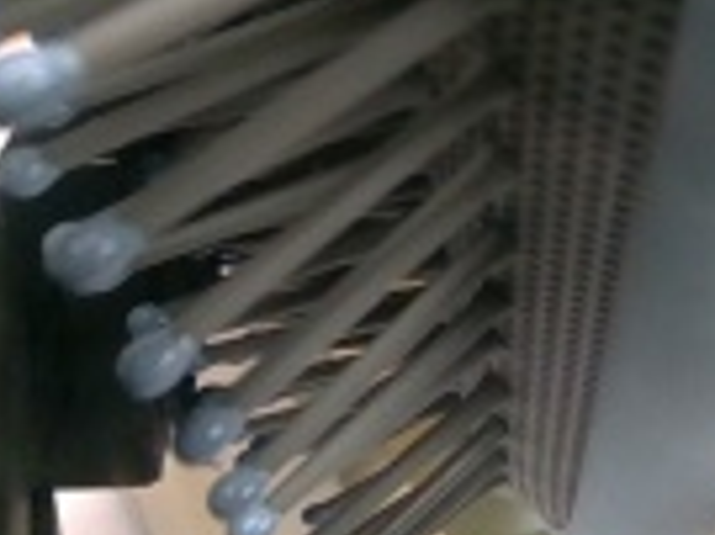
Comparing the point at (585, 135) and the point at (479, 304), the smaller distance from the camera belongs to the point at (585, 135).
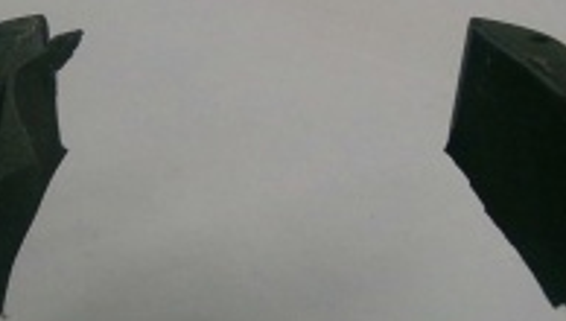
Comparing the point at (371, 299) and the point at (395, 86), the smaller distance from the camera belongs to the point at (371, 299).
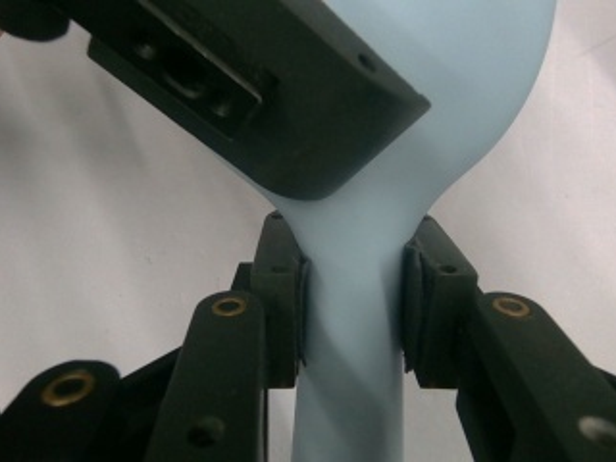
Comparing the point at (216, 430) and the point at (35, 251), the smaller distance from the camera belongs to the point at (216, 430).
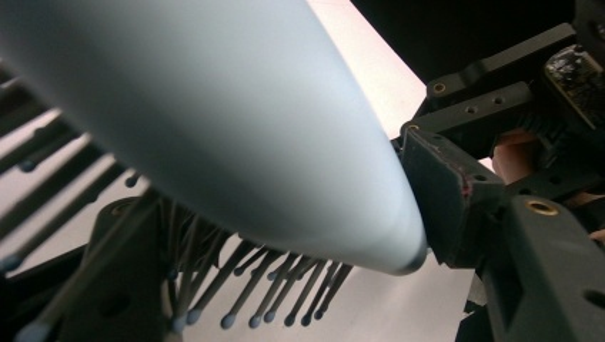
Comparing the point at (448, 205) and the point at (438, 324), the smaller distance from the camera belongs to the point at (448, 205).
